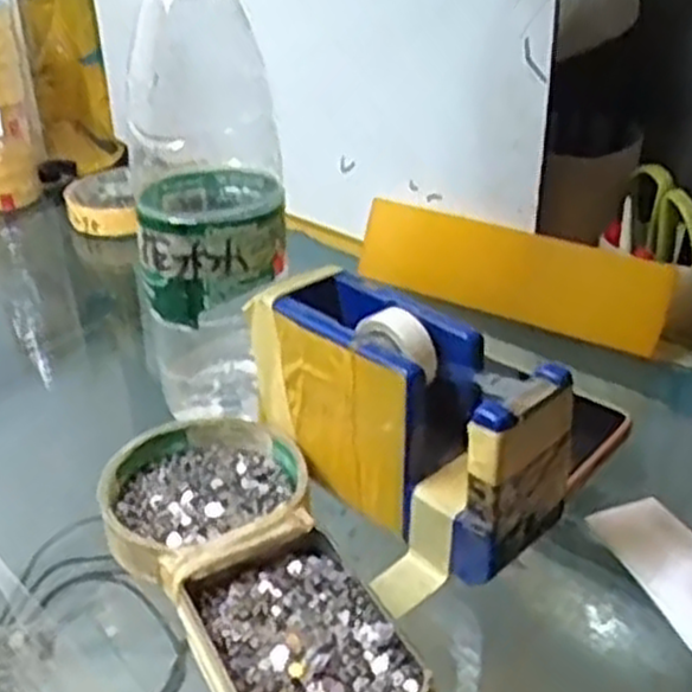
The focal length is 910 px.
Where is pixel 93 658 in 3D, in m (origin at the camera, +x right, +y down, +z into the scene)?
(-0.142, 0.175, 0.513)

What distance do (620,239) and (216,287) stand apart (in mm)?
262

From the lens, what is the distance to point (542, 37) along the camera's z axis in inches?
18.05

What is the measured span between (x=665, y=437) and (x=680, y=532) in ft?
0.923

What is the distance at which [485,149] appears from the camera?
516mm

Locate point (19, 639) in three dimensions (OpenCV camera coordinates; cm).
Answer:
(-11.7, 10.5, 32.7)

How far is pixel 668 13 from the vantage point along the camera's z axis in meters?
0.530

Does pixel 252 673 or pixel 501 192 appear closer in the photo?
pixel 252 673

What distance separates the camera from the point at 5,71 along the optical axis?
651mm

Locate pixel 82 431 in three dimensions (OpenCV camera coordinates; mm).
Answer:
(-230, 75, 790)

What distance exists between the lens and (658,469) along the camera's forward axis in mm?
641

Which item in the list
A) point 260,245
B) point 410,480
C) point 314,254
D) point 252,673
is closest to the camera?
point 252,673

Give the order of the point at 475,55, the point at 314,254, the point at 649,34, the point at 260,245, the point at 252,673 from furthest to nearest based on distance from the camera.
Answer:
1. the point at 314,254
2. the point at 649,34
3. the point at 475,55
4. the point at 260,245
5. the point at 252,673

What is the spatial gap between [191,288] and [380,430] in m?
0.103

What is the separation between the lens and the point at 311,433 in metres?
0.382

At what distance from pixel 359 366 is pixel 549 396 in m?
0.071

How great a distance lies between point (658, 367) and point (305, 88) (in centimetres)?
28.4

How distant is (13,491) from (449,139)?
470mm

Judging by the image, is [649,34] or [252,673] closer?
[252,673]

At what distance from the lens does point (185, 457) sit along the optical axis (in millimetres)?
402

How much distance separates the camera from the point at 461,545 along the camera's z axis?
1.110ft

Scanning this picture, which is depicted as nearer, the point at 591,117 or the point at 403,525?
the point at 403,525

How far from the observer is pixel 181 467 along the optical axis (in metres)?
0.396
